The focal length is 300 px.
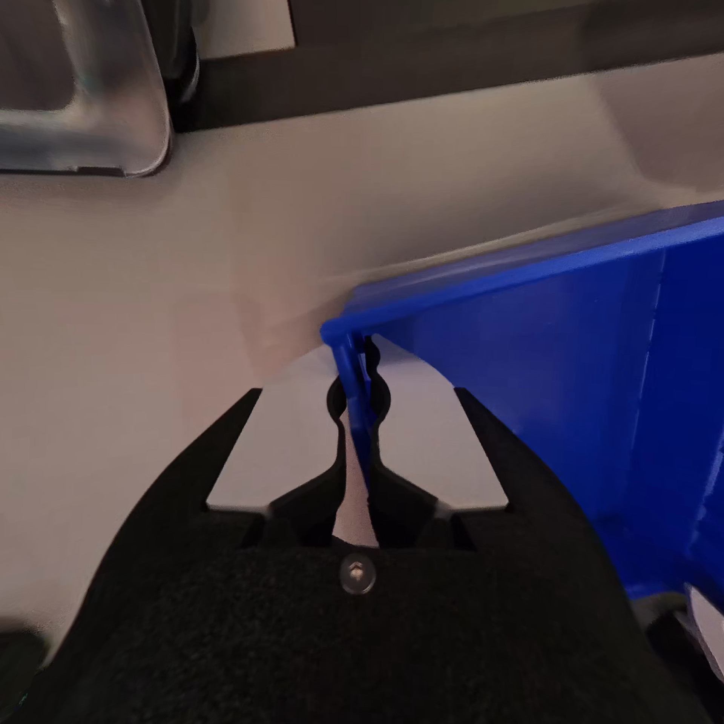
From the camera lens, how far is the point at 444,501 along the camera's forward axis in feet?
0.209

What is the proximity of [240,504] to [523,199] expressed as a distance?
19.4 cm

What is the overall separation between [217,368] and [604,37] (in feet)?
0.853

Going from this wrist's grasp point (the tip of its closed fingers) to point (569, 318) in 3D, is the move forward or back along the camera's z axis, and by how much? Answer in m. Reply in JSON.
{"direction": "forward", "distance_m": 0.049}

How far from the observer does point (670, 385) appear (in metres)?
0.196

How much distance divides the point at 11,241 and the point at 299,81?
6.54 inches

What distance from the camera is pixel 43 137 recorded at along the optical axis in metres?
0.119

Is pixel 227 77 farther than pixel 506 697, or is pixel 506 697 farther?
pixel 227 77

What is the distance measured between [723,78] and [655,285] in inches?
3.93

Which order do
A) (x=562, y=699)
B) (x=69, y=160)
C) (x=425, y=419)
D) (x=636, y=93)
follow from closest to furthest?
(x=562, y=699)
(x=425, y=419)
(x=69, y=160)
(x=636, y=93)

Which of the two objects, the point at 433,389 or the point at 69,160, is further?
the point at 69,160

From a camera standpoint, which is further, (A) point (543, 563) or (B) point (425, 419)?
(B) point (425, 419)

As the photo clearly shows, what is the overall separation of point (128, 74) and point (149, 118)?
1.3 cm

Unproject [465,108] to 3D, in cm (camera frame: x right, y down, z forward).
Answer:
(5.0, -12.3, 14.8)

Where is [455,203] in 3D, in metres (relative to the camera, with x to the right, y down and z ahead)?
(0.050, -0.086, 0.164)

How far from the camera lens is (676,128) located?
0.158 meters

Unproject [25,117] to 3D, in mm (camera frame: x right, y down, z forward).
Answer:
(-128, -93, 115)

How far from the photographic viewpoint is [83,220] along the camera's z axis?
15.4 cm

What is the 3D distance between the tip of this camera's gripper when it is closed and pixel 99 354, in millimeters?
161

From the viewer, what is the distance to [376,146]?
0.152 meters

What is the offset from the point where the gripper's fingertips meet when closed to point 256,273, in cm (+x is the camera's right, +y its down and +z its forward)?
(-5.8, -4.0, 2.7)

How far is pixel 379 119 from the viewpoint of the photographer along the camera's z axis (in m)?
0.147

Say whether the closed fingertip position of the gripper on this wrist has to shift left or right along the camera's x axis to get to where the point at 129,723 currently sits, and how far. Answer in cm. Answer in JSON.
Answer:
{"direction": "left", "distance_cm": 2.6}

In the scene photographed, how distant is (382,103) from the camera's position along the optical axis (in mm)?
145

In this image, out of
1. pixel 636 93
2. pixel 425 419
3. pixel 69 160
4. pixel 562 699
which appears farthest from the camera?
pixel 636 93

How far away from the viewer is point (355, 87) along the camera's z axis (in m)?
0.142

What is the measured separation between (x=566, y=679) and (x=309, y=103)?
199 mm
